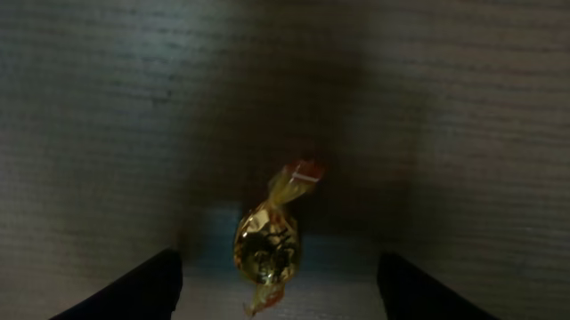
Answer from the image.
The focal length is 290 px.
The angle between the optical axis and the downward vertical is 20 degrees.
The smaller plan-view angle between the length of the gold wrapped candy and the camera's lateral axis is 77 degrees.
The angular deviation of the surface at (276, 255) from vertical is 82 degrees.
